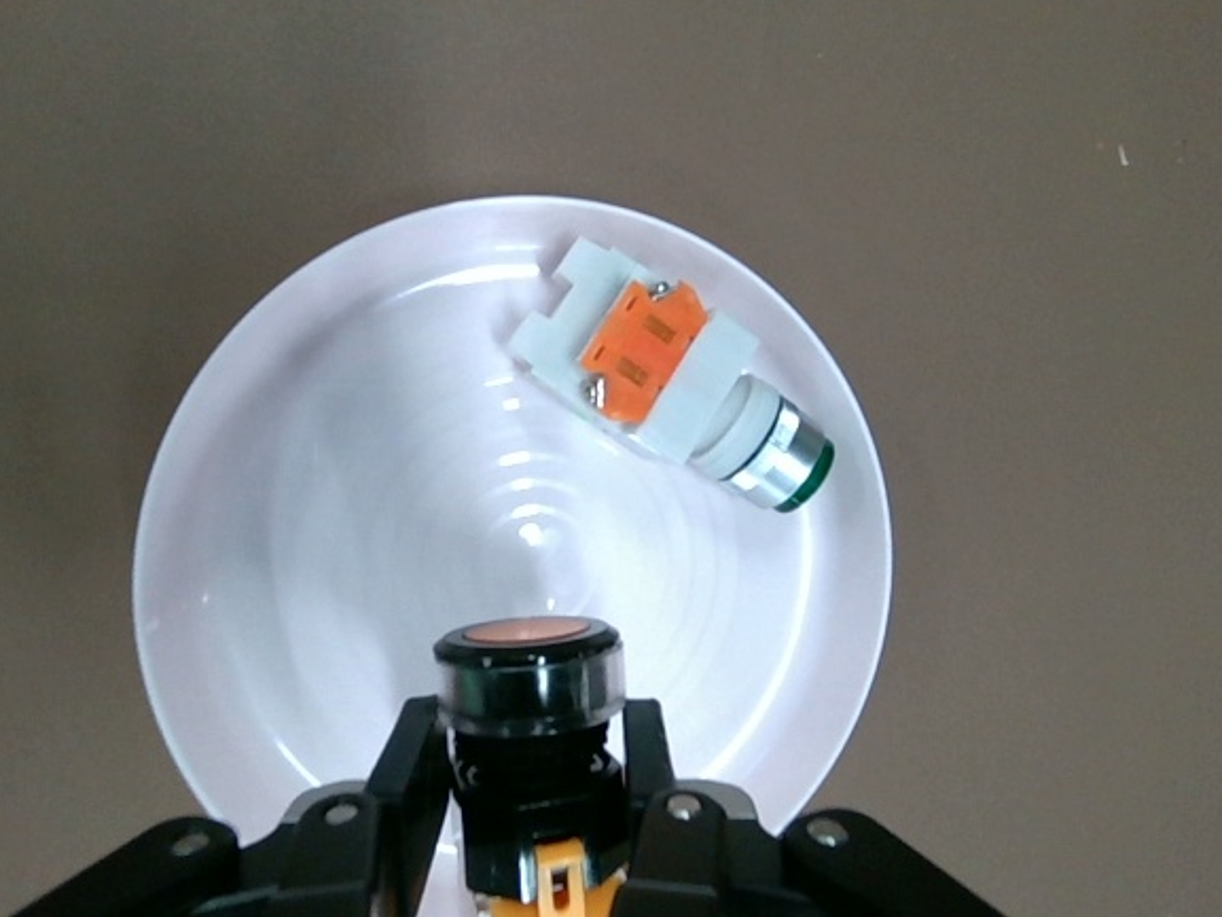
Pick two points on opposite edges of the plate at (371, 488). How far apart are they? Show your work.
Physical size ≈ 18.1 cm
Edge pixels: (141, 525), (886, 507)
Apparent size = √((886 - 141)² + (525 - 507)²) = 745 px
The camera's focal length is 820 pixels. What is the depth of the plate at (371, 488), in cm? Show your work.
Distance = focal length · physical size / apparent size = 820 · 18.1 / 745 = 19.9 cm
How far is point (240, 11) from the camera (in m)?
0.19
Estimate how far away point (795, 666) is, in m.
0.22
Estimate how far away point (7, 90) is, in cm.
18.4
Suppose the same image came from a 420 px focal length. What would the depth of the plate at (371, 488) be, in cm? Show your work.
Distance = focal length · physical size / apparent size = 420 · 18.1 / 745 = 10.2 cm
